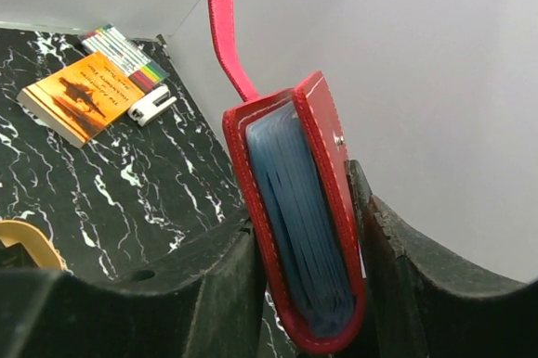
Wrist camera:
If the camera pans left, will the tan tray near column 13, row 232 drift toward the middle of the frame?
Yes.
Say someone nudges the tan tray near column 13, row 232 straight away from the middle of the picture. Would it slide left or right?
Left.
